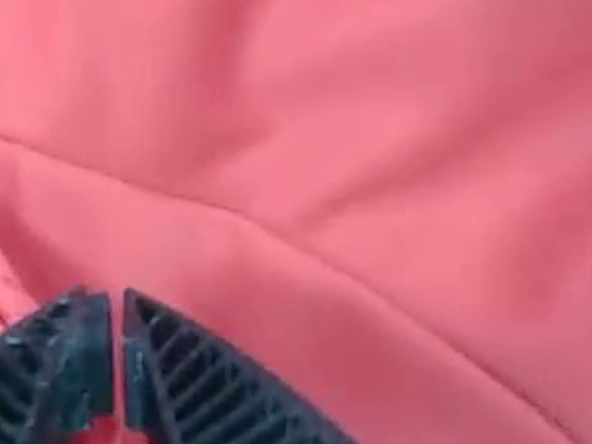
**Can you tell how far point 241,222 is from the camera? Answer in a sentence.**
Point 241,222 lies at roughly 13.9 cm from the camera.

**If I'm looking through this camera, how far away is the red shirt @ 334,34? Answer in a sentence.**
Relative to the camera, the red shirt @ 334,34 sits at a depth of 13.9 cm.

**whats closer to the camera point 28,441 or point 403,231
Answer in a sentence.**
Out of point 28,441 and point 403,231, closest to the camera is point 28,441.

